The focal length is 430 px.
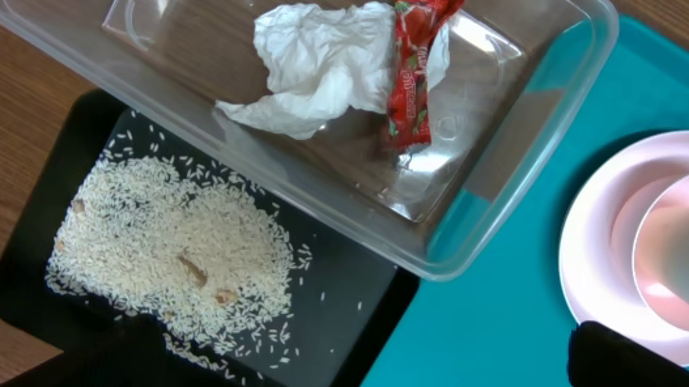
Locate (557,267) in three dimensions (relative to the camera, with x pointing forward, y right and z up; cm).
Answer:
(33.6, 17.4, -6.0)

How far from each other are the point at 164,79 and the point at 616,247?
0.36 m

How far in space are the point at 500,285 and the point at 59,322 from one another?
0.35 m

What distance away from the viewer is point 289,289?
346mm

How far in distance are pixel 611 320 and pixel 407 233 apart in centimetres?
18.2

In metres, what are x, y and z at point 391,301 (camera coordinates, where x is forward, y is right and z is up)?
(0.345, 0.039, -0.088)

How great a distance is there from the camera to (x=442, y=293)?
0.34 meters

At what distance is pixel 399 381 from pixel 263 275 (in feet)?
0.47

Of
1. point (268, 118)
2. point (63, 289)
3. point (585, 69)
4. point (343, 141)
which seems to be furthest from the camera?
point (63, 289)

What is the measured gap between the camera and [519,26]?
303 millimetres

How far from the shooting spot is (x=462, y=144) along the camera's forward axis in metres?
0.33

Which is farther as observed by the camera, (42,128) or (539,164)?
(42,128)

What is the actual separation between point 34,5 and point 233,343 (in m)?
0.27

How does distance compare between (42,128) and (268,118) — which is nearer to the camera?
(268,118)

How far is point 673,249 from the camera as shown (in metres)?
0.26

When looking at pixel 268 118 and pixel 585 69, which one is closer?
pixel 585 69

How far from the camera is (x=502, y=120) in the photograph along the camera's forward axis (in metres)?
0.32

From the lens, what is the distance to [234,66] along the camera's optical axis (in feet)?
1.06

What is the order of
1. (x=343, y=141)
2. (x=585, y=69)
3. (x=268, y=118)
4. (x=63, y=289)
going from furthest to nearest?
(x=63, y=289)
(x=343, y=141)
(x=268, y=118)
(x=585, y=69)

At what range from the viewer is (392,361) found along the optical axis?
1.152 ft

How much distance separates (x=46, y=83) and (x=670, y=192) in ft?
1.58

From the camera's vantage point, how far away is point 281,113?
286 millimetres

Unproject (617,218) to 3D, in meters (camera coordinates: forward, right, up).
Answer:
(0.311, 0.209, -0.020)
